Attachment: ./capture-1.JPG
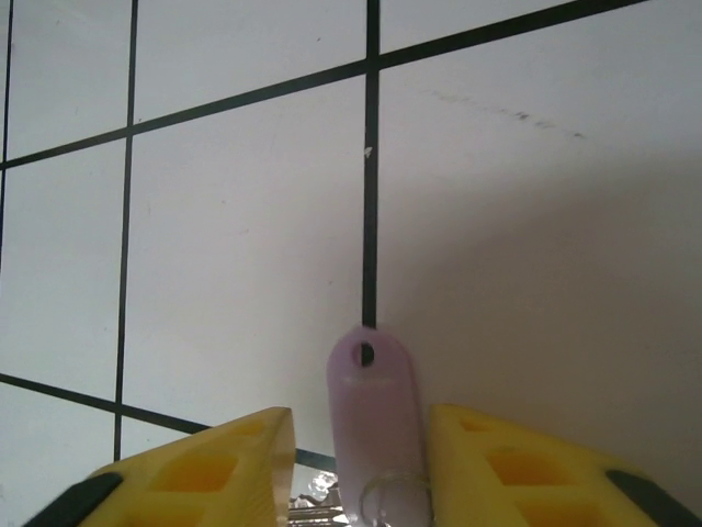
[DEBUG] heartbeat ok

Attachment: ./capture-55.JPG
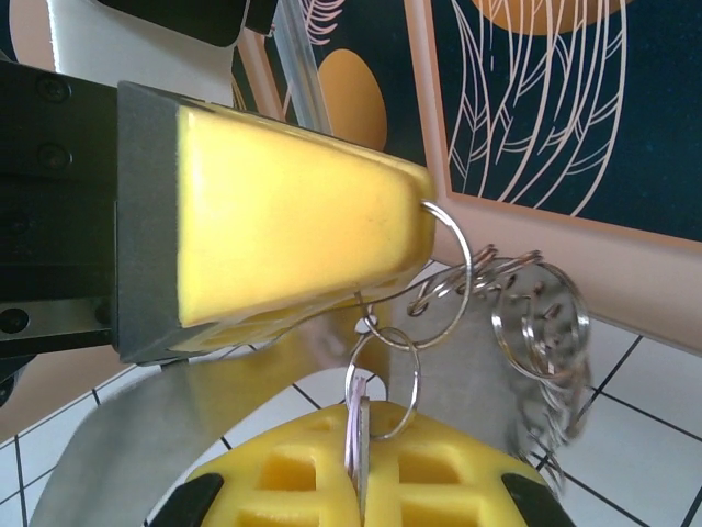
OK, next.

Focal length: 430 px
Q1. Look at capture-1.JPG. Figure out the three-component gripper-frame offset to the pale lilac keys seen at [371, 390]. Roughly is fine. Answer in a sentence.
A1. Relative to the gripper's fingertips, the pale lilac keys seen at [371, 390] is positioned 0.00 meters to the right, 0.00 meters up and 0.01 meters forward.

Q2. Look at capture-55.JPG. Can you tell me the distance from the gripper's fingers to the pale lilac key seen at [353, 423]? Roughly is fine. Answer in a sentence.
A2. The distance separating the pale lilac key seen at [353, 423] from the fingertips is 0.02 meters.

